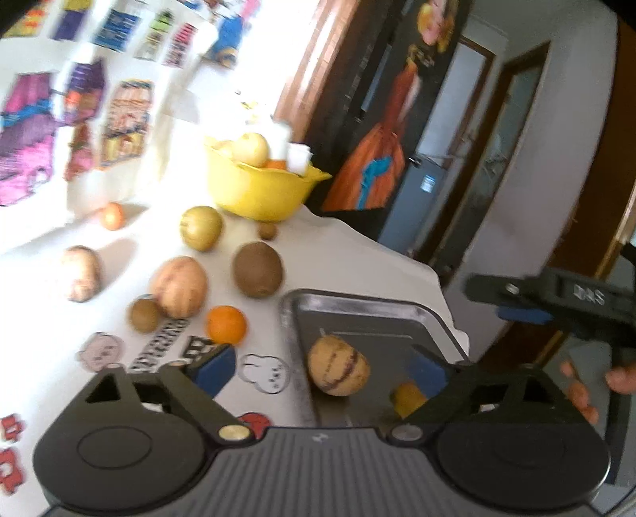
<question>What is the distance between the camera and the yellow bowl? I need it in m. Round it.</question>
<answer>The yellow bowl sits about 0.40m away.</answer>
<question>What is the distance between the camera and the kiwi? I need it in m. Round it.</question>
<answer>The kiwi sits about 0.28m away.</answer>
<question>What is the distance between the camera and the striped tan melon? I need it in m. Round it.</question>
<answer>The striped tan melon sits about 0.20m away.</answer>
<question>What is the distance between the camera and the yellow pear @ 410,398? I need it in m. Round it.</question>
<answer>The yellow pear @ 410,398 sits about 0.21m away.</answer>
<question>What is the distance between the camera and the metal tray? I need it in m. Round it.</question>
<answer>The metal tray sits about 0.33m away.</answer>
<question>What is the distance between the camera and the green pear @ 201,228? I need it in m. Round it.</question>
<answer>The green pear @ 201,228 sits about 0.31m away.</answer>
